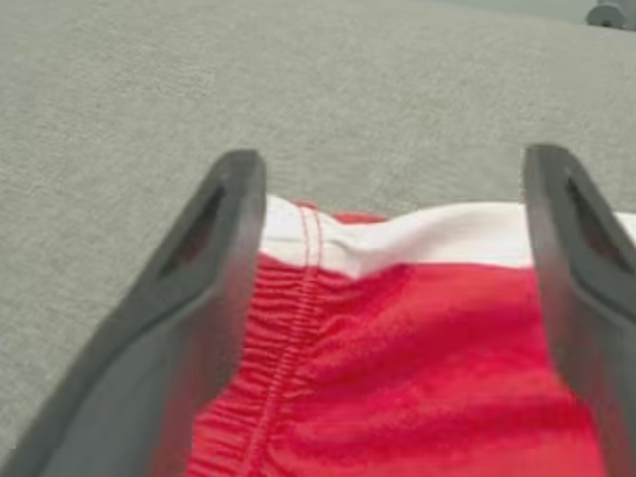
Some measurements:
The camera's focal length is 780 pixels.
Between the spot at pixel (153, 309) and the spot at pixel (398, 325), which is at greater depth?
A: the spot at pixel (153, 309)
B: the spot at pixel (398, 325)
B
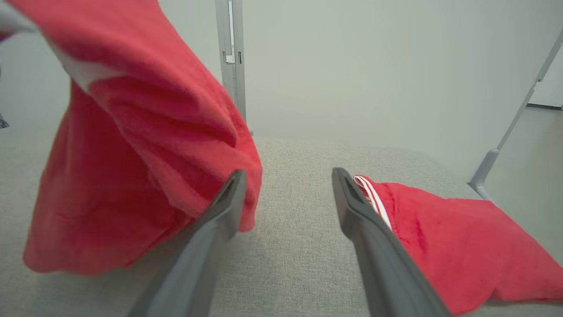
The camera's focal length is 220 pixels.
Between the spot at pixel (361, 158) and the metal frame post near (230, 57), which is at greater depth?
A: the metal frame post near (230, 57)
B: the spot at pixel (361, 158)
A
